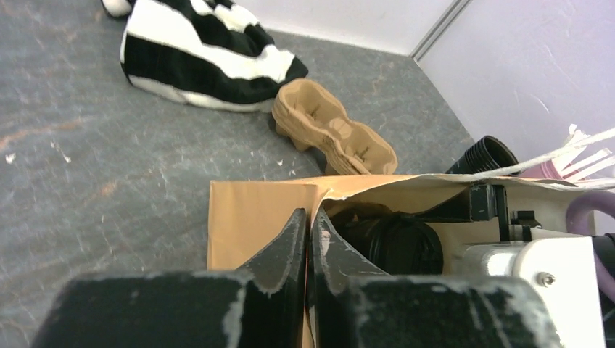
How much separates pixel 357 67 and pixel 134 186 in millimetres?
591

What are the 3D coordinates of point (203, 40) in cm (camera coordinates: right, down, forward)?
(-16.2, -20.1, 46.4)

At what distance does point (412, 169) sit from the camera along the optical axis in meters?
0.64

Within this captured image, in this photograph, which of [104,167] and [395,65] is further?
[395,65]

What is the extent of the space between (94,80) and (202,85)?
143 millimetres

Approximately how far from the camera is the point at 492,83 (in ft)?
2.72

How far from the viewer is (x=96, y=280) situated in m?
0.03

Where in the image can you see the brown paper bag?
(246, 217)

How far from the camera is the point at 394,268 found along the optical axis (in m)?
0.28

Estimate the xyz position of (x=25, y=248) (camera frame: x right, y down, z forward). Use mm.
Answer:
(-272, 69, 294)

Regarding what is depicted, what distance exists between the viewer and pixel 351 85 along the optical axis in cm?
71.3

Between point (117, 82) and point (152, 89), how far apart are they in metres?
0.05

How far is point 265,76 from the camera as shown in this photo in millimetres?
493

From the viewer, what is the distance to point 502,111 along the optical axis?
81.3 centimetres

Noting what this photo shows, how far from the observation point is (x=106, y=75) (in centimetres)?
43.8

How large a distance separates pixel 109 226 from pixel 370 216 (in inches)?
10.97

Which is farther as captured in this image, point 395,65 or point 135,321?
point 395,65

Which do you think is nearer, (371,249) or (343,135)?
(371,249)
